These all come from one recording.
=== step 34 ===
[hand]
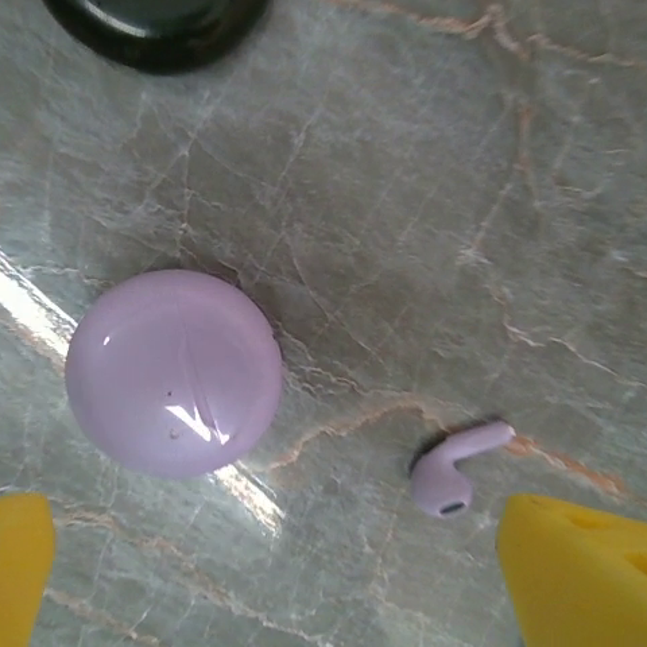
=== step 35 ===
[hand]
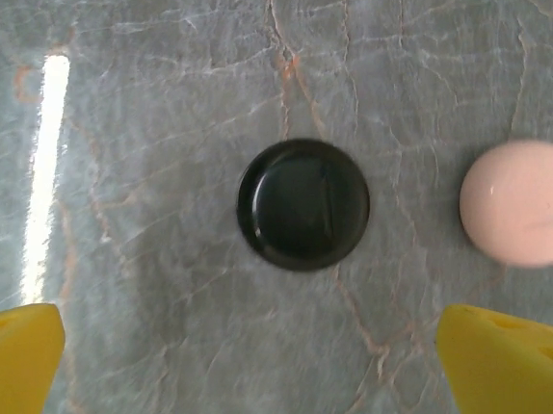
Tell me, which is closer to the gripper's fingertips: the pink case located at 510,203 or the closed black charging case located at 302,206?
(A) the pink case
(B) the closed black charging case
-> B
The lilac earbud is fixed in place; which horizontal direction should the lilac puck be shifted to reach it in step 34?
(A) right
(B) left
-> A
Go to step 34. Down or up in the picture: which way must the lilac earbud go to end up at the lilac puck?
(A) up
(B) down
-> A
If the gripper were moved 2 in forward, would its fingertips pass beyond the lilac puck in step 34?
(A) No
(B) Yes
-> B
